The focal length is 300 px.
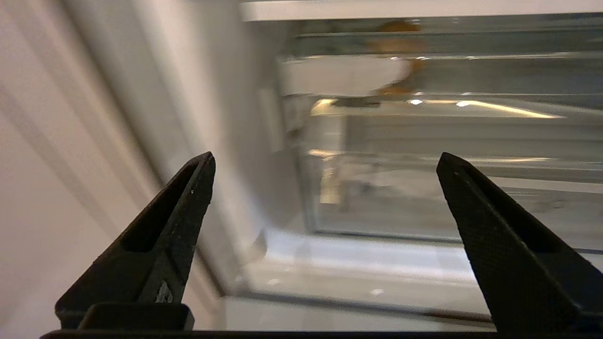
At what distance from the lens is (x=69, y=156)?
208 millimetres

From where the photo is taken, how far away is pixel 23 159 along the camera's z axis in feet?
0.686

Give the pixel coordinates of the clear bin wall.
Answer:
[423,198]

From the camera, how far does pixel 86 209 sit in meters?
0.237

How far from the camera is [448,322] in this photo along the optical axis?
232 millimetres

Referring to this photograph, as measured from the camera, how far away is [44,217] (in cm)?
23.7

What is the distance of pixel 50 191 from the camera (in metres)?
0.226

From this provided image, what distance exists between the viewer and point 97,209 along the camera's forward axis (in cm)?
23.8

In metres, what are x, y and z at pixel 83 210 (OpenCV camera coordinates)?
(-0.173, 0.032, 0.237)

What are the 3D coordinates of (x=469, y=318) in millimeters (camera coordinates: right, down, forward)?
(128, 113, 230)

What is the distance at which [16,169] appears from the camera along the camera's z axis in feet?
0.703
